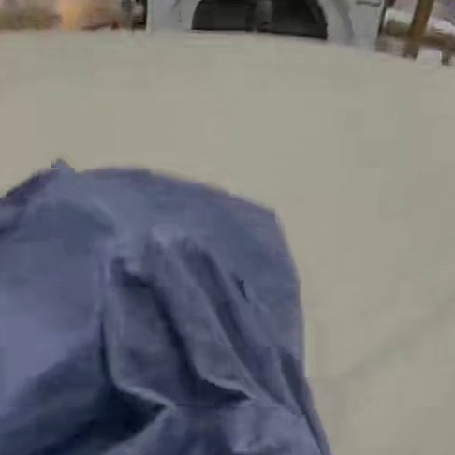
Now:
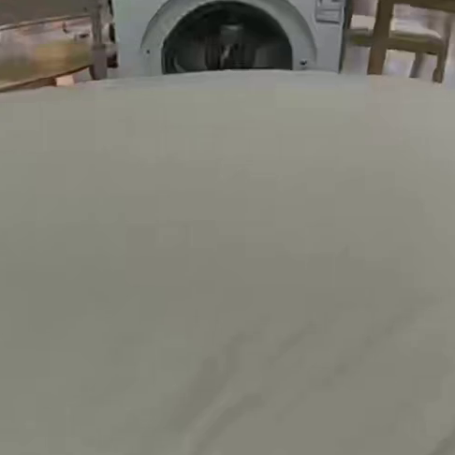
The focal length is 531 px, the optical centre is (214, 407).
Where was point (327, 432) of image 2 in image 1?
[386, 416]
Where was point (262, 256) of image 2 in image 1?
[312, 221]
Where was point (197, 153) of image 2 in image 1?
[238, 111]
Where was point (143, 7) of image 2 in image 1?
out of view
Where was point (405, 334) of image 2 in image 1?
out of view
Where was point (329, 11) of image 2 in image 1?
out of view
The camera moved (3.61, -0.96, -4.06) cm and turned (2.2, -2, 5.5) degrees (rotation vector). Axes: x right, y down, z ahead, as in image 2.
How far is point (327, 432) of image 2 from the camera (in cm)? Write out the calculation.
Same point in image 1: (386, 416)
Lens distortion: too large to triangulate
Depth by eye: about 31.9 cm
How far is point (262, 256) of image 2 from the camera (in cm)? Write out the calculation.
Same point in image 1: (312, 221)
Lens distortion: too large to triangulate
Depth by eye: about 43.9 cm
